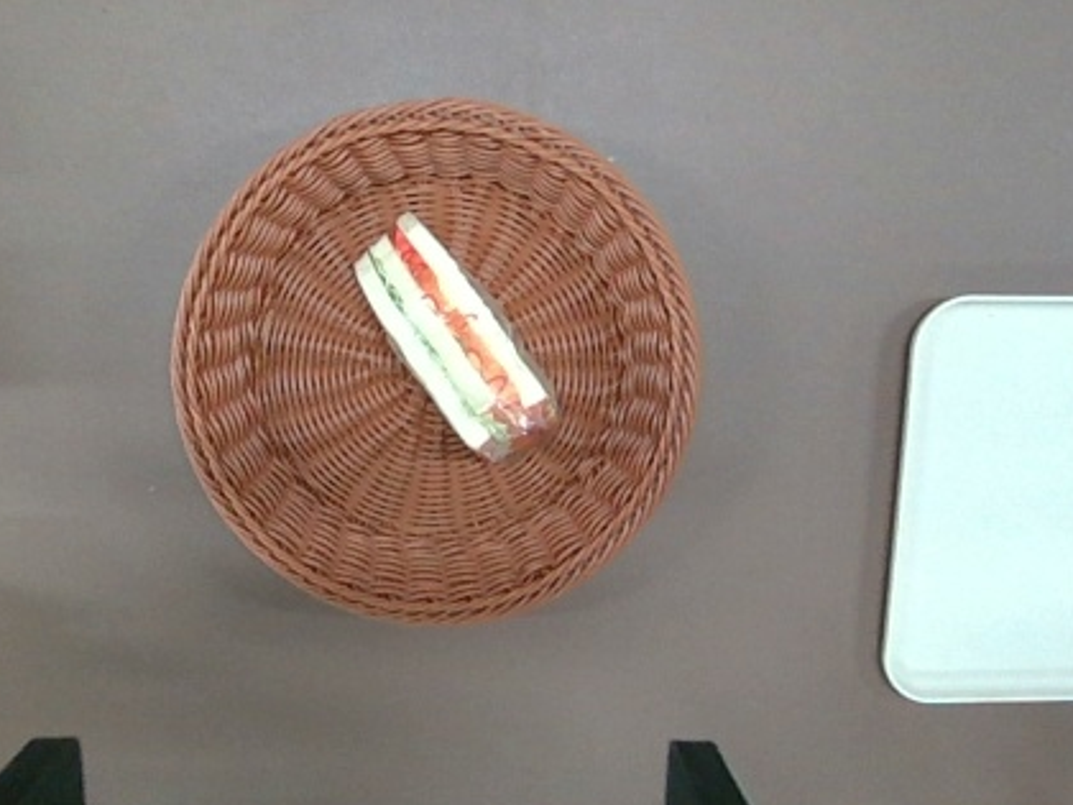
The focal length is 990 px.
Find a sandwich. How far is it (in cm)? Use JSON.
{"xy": [450, 336], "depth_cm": 50.6}
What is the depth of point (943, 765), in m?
0.67
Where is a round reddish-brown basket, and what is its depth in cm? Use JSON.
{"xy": [284, 453], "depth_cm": 60.1}
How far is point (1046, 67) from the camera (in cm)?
58.4
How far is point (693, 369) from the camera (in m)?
0.55
